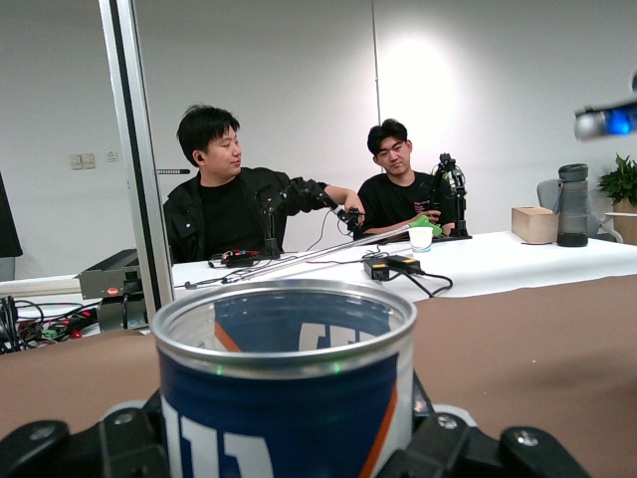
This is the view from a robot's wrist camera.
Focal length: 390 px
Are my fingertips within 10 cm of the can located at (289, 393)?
Yes.
